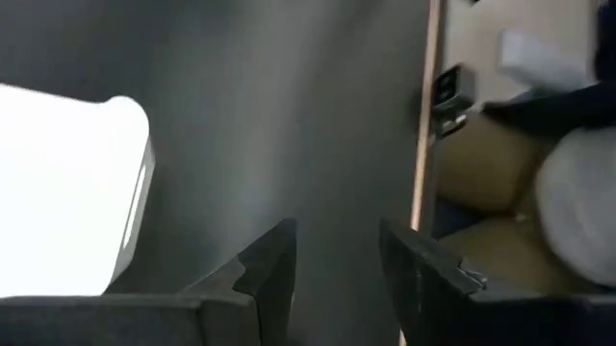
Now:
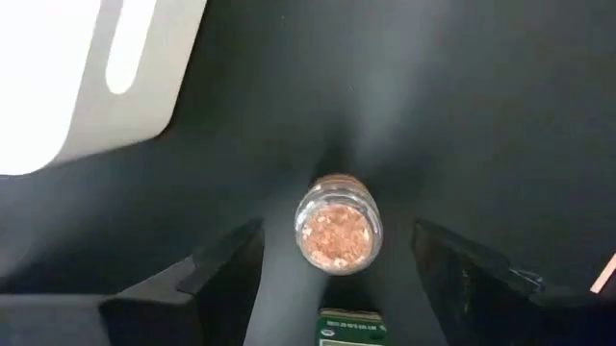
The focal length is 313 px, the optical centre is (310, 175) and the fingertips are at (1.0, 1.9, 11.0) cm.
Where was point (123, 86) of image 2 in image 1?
[126, 244]
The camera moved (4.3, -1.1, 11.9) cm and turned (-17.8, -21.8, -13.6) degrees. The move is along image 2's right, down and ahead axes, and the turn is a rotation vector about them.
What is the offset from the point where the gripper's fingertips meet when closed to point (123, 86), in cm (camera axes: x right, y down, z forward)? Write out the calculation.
Match in image 1: (126, 244)
Lens distortion: small
Corrected for the turn = (126, 244) rotated by (17.8, 21.8, 13.6) degrees = (264, 117)
Parallax in x = 264 - 123 = 141 px
Pixels from centre = 264 - 310 = -46 px
Depth = (focal length * move right - pixels from centre * move ahead) / parallax = (313 * 4.3 - (-46) * 11.9) / 141 = (1345.9 - (-547.4)) / 141 = 1893.3 / 141 = 13.4 cm
Right of the camera = (x - centre x) * depth / focal length = (123 - 310) * 13.4 / 313 = -8.0 cm
Down from the camera = (y - centre y) * depth / focal length = (86 - 175) * 13.4 / 313 = -3.8 cm
Offset = (right, down, depth) - fingertips = (-8.0, -3.8, 13.4) - (1.0, 1.9, 11.0) = (-9.0, -5.7, 2.4) cm
If I closed now, would that point be between the fingertips? no
